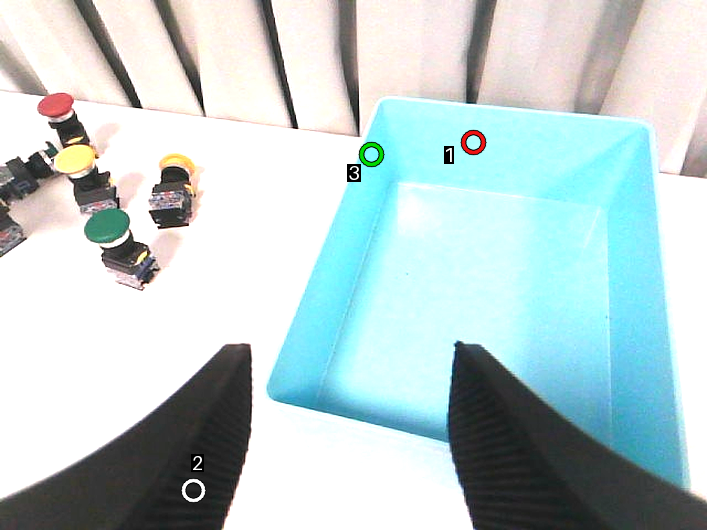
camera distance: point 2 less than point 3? yep
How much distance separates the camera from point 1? approximately 527 millimetres
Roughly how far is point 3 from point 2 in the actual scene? approximately 443 millimetres
